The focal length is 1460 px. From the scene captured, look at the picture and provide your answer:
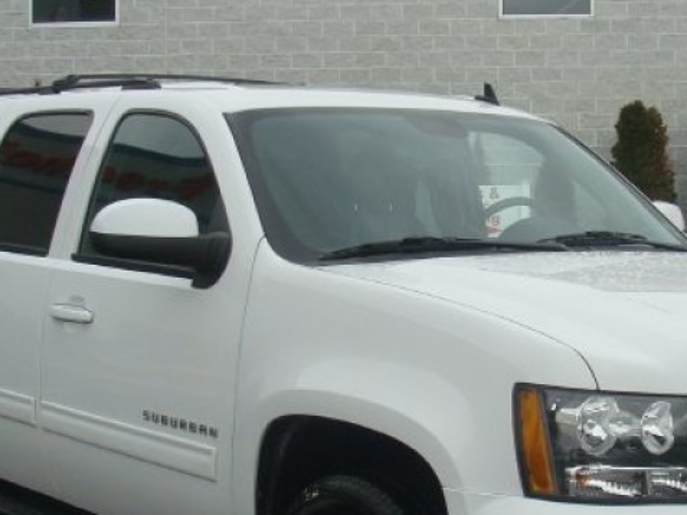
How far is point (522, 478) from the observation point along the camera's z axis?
3.23 m

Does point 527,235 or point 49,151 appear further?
point 49,151

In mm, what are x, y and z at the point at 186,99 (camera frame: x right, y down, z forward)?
(-497, -501, 4663)

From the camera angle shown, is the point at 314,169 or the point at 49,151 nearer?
the point at 314,169

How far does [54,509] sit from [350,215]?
63.2 inches

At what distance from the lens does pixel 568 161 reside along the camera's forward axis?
5074 mm

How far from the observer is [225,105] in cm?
458

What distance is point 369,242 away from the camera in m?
4.18

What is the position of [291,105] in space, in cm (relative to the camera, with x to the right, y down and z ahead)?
(-17, -49, 469)

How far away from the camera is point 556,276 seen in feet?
12.6

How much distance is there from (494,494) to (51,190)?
8.08 feet

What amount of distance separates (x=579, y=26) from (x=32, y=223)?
12.7m

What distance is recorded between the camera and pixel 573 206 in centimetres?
480

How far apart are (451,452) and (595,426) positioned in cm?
35

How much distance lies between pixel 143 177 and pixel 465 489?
1895 mm

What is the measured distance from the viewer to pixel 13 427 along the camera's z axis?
5.11m

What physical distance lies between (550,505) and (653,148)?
13.8 metres

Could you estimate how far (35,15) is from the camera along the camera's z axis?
18059mm

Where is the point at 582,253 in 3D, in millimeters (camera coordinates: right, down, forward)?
(719, -11, 4352)

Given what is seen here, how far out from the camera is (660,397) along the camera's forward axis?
126 inches
